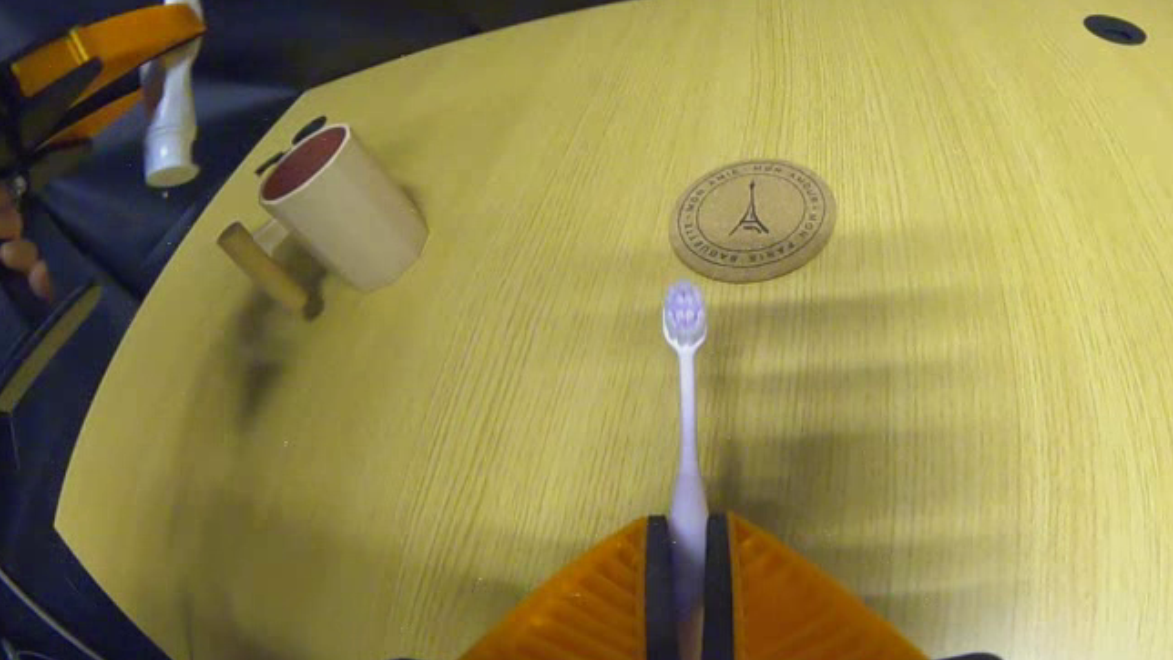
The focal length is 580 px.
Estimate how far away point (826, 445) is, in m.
0.229
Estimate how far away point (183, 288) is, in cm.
45.5
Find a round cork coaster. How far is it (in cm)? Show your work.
Position in the image: (754, 214)
Edges: (673, 221), (833, 221)
Size in the image = 833 - 673 = 160 px
True size ≈ 9.1 cm
Depth = focal length * true size / size in the image = 580 * 9.1 / 160 = 33.0 cm
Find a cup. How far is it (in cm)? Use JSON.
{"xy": [334, 199], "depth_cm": 31.8}
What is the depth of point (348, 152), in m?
0.318
